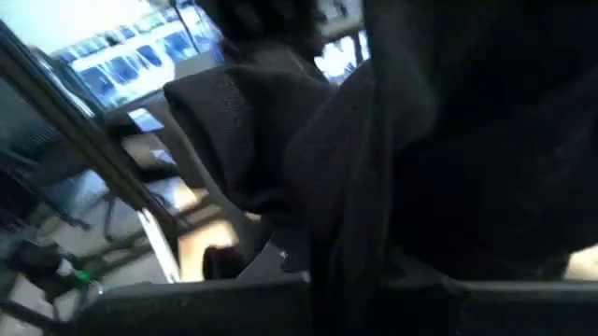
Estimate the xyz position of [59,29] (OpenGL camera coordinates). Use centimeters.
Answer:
(-193.6, 109.5, -235.2)

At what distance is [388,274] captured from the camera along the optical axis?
6.2cm

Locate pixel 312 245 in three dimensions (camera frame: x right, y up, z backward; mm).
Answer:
(2, -19, -77)

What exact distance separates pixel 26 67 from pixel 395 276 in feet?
1.839

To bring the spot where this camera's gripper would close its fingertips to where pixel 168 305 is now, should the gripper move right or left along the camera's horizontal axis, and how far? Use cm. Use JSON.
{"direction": "left", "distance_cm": 2.6}

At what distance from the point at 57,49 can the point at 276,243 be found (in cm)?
321.2

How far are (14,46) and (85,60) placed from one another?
2682 millimetres

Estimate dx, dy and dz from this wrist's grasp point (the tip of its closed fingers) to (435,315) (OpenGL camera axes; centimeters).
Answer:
(0.7, -0.2, 6.8)

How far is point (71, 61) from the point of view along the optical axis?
2.473 metres

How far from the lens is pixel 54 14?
2.302 m

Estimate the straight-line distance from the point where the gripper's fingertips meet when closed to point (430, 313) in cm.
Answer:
6.7

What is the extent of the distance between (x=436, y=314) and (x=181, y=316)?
3.3 cm

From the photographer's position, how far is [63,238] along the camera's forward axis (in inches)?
90.13

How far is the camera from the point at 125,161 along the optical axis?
1.758ft

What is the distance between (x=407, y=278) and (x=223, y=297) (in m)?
0.040

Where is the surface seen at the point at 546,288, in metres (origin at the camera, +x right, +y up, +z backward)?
(0.030, -0.015, -0.037)

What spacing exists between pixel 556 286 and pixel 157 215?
0.656 m

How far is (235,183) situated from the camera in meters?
0.134

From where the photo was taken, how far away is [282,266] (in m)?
0.064

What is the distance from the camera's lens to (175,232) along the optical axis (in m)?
0.644

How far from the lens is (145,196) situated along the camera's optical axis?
22.79 inches
